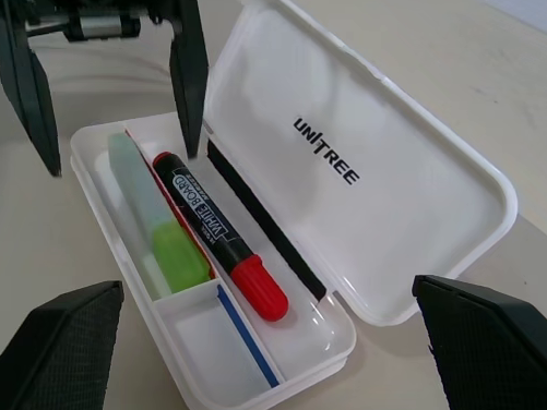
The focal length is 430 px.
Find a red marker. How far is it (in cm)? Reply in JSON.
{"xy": [203, 215], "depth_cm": 22.9}
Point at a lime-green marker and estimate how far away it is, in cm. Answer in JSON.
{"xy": [183, 266], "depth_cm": 20.3}
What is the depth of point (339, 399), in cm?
19.8
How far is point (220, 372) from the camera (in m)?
0.194
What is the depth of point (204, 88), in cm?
20.3
